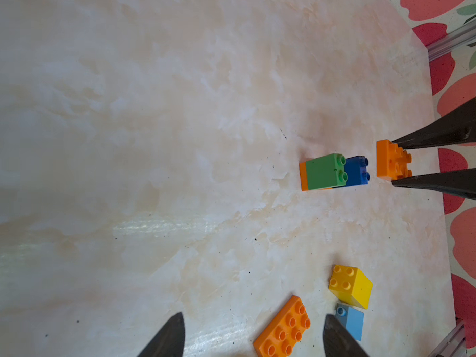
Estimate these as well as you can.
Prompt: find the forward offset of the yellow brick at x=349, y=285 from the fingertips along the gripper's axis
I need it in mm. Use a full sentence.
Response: Looking down the gripper's axis, the fingertips are behind the yellow brick at x=349, y=285 by 128 millimetres.

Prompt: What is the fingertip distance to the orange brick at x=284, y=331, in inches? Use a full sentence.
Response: The gap from the gripper tips to the orange brick at x=284, y=331 is around 5.5 inches.

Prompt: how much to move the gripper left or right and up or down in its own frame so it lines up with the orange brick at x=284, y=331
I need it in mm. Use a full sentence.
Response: The alignment correction needed for the orange brick at x=284, y=331 in the gripper's frame is 28 millimetres to the right and 115 millimetres down.

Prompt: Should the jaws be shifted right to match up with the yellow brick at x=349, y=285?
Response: yep

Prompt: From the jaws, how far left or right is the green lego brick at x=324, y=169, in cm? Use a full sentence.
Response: Compared with the fingertips, the green lego brick at x=324, y=169 sits off to the side by 7.5 centimetres to the right.

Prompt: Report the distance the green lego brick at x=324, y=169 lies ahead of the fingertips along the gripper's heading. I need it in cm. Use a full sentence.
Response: In the gripper's forward direction, the gap from the tips to the green lego brick at x=324, y=169 measures 16.4 centimetres.

